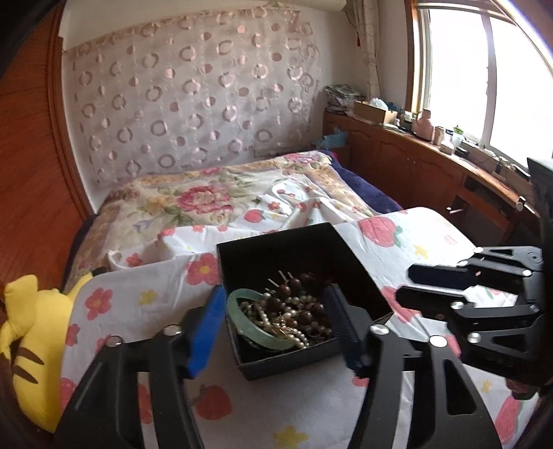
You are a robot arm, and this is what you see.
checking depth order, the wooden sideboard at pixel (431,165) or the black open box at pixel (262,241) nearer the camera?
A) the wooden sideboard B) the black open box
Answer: B) the black open box
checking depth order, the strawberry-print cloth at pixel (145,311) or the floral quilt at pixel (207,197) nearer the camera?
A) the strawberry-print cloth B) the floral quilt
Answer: A) the strawberry-print cloth
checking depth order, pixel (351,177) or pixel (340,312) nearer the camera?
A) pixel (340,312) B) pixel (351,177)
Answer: A) pixel (340,312)
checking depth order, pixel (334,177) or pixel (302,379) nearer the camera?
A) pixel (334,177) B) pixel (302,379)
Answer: B) pixel (302,379)
